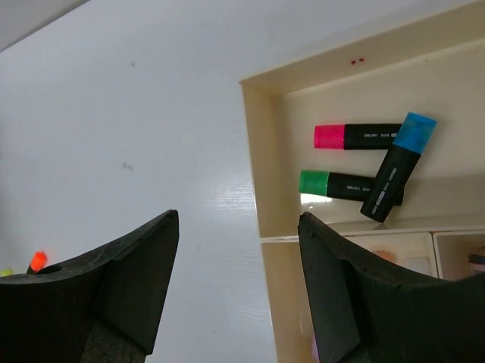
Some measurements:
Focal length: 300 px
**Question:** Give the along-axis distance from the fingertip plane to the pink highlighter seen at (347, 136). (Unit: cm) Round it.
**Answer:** 15 centimetres in the pointing direction.

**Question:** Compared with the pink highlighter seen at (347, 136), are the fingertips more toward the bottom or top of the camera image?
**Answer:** The fingertips are nearer the bottom of the camera image than the pink highlighter seen at (347, 136).

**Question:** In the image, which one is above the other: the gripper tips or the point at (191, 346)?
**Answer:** In the image, the gripper tips are above the point at (191, 346).

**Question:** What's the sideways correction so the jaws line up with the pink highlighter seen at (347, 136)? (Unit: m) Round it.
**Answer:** My estimate is 0.11 metres right.

